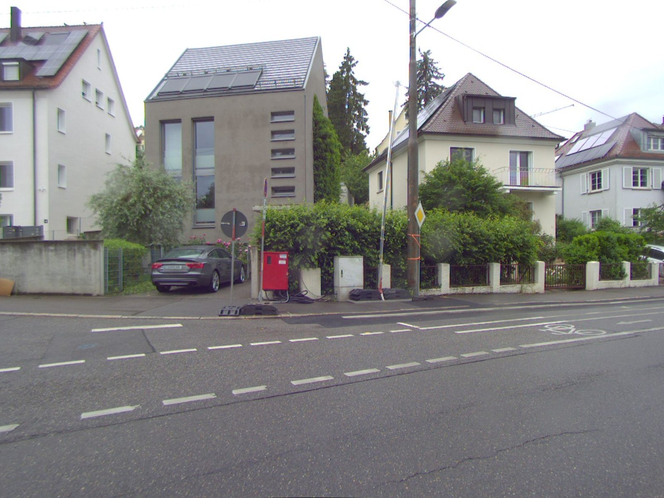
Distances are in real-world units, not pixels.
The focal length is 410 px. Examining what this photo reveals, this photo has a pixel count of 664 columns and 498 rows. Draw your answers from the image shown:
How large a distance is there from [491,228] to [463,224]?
111 centimetres

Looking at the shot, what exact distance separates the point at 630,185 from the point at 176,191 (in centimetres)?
3362

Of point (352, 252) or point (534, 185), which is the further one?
point (534, 185)

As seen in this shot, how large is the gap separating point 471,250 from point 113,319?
37.3ft

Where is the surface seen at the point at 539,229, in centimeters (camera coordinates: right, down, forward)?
(1275, -113, 2575)

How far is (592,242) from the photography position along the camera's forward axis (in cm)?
1870

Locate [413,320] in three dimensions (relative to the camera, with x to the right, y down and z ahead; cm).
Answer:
(174, 146, 881)

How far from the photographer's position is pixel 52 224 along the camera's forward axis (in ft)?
71.2

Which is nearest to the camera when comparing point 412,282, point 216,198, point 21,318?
point 21,318

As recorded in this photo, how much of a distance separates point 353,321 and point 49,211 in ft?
68.1

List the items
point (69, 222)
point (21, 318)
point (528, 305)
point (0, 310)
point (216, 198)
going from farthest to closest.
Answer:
1. point (69, 222)
2. point (216, 198)
3. point (528, 305)
4. point (0, 310)
5. point (21, 318)

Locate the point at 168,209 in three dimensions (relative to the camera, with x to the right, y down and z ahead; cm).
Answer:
(-602, -139, 1478)

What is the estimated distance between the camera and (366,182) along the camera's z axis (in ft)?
131

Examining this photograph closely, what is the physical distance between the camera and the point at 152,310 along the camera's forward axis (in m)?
8.59

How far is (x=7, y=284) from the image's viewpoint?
36.9ft

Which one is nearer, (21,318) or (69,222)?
(21,318)

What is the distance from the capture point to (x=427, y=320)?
859 cm

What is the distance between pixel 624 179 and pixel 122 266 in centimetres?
3546

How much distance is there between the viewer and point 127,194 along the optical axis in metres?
14.6

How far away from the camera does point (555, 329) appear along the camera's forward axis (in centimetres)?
802

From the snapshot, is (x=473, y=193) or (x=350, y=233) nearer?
(x=350, y=233)

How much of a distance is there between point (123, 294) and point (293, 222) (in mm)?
5142

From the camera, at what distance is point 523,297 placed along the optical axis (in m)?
13.0
